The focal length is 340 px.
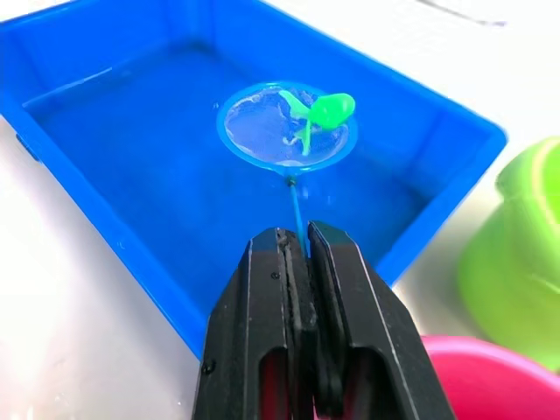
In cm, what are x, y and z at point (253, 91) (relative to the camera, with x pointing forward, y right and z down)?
(19.7, -1.6, -6.7)

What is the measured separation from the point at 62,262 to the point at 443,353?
0.214 m

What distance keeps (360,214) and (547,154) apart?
0.332ft

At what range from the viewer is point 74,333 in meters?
0.189

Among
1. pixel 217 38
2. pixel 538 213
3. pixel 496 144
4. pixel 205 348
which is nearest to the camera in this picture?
pixel 205 348

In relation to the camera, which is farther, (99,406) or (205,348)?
(99,406)

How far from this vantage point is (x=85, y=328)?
191 millimetres

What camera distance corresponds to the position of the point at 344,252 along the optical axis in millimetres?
73

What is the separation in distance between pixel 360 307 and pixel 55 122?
0.292m

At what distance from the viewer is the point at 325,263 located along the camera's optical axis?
71 mm

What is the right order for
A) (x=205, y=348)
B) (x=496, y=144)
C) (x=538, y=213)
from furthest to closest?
(x=496, y=144)
(x=538, y=213)
(x=205, y=348)

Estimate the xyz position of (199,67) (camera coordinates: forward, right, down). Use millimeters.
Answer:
(312, -75, -128)

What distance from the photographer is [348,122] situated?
0.190 meters

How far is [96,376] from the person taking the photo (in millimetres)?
178

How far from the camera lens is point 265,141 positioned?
0.179 meters

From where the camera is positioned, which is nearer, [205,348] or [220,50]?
[205,348]

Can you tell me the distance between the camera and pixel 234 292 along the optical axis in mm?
68

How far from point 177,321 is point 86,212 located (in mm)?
70

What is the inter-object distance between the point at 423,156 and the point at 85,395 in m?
0.241

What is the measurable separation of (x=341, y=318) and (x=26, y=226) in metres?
0.243

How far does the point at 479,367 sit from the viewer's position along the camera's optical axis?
0.117 metres

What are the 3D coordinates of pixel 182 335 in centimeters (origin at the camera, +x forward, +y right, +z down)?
(11.7, -3.4, 4.4)

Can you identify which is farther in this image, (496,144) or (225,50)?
(225,50)
